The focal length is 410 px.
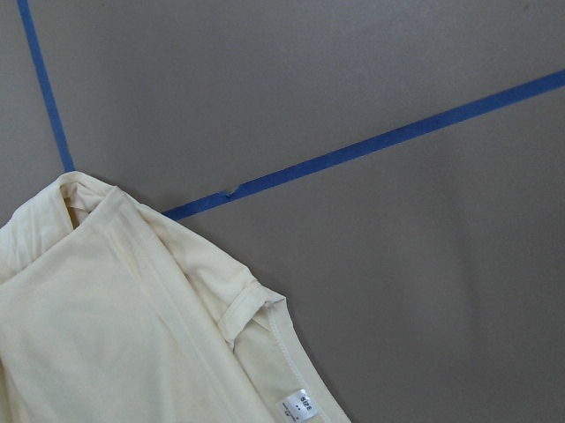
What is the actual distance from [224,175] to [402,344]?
6.95 inches

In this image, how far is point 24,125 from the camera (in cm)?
35.7

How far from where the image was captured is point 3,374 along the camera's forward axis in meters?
0.342

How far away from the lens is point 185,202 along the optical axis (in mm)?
319

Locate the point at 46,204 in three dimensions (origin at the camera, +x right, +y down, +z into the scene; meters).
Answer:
(-0.200, -0.005, 0.344)

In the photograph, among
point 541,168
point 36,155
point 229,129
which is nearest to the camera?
point 541,168

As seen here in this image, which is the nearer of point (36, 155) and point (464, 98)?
point (464, 98)

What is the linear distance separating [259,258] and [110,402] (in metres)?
0.166

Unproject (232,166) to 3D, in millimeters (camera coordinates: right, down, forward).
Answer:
(-39, -33, 311)

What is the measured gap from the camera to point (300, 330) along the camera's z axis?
298 mm

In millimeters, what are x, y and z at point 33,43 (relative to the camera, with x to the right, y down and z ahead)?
(-219, -146, 356)

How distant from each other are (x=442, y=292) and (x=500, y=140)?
4.24 inches

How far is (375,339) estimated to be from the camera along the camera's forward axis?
28.6 centimetres

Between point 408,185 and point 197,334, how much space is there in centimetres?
19.0

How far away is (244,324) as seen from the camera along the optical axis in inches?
11.97

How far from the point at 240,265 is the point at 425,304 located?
133 mm

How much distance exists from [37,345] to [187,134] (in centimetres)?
21.5

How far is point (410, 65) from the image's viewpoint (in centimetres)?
28.1

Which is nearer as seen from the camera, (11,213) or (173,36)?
(173,36)

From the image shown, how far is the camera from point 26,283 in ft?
1.137

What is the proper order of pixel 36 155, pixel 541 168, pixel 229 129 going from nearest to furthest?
1. pixel 541 168
2. pixel 229 129
3. pixel 36 155

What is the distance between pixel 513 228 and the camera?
0.266m

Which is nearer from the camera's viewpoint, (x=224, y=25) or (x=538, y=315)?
(x=538, y=315)
